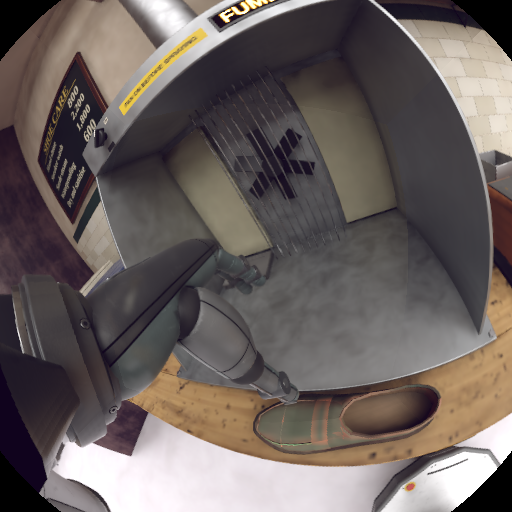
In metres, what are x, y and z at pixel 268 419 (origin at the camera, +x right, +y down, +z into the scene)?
(0.019, 0.246, 0.219)

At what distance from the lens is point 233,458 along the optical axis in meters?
0.742

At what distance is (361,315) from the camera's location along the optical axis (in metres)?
0.310

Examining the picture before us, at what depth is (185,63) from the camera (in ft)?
0.550

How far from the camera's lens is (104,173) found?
33.6 cm

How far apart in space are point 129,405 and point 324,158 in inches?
88.63

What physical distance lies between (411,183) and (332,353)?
15.43 inches

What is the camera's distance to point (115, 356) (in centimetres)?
4.4

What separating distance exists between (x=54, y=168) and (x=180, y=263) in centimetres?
157.0

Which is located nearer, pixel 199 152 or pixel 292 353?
pixel 292 353

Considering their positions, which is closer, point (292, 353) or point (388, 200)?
point (292, 353)

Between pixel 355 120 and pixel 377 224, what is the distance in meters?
0.290

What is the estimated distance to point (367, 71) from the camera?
0.216 metres

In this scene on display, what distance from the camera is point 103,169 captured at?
31.5 centimetres

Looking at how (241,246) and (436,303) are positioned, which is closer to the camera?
(436,303)

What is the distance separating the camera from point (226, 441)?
233 millimetres

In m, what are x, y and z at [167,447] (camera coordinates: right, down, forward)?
(-0.721, 1.561, 0.902)

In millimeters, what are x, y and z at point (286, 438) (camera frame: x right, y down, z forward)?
(41, 248, 178)

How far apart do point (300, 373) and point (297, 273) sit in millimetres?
269

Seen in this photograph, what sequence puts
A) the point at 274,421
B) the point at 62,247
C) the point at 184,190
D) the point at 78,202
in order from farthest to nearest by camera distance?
the point at 62,247 → the point at 78,202 → the point at 184,190 → the point at 274,421

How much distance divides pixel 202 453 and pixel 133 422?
2.781 ft

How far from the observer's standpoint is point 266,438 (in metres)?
0.195

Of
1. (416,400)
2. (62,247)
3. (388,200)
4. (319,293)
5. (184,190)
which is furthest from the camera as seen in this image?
(62,247)
